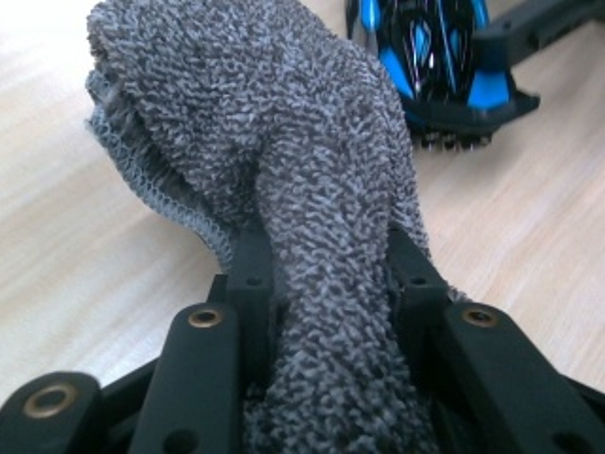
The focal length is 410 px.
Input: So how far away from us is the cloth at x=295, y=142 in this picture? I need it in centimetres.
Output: Somewhere near 7.7 centimeters.
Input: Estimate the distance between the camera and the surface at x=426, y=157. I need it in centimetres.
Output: The camera is 18.7 centimeters from the surface at x=426, y=157.
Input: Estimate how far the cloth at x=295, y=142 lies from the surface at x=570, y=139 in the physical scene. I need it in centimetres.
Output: Roughly 18.2 centimeters in a straight line.
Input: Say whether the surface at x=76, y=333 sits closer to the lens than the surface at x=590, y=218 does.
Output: Yes.
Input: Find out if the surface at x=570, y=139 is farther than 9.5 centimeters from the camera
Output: Yes.
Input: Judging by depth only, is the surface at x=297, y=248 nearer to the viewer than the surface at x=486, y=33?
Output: Yes.
